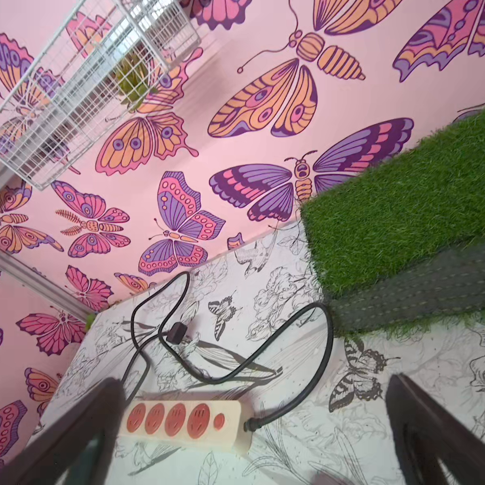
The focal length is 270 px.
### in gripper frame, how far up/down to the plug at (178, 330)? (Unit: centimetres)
Down by 26.8cm.

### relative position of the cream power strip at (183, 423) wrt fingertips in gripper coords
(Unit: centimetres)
Left by 9.5cm, then down by 28.1cm, then forward by 15.9cm.

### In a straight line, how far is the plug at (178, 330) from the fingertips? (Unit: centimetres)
Approximately 42.7cm.

